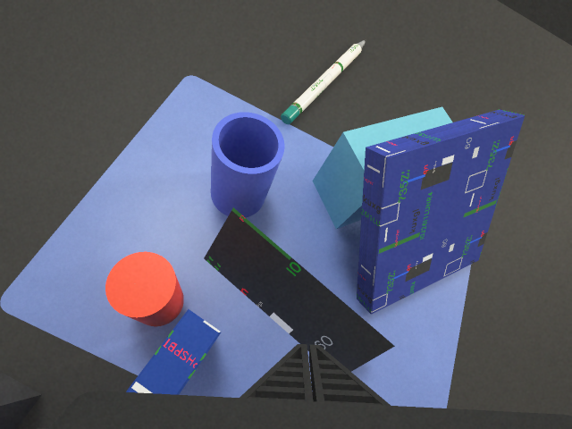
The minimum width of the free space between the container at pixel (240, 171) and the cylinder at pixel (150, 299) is 2 inches.
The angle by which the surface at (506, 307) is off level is 0°.
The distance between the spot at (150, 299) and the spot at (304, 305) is 3 inches.
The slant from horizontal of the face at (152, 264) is 0°.
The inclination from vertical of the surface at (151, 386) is 90°.
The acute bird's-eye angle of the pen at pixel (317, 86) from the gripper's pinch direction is 57°.
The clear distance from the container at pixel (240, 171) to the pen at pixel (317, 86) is 2 inches.
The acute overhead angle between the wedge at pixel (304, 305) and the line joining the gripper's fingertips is 36°.
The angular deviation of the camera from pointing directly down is 26°.
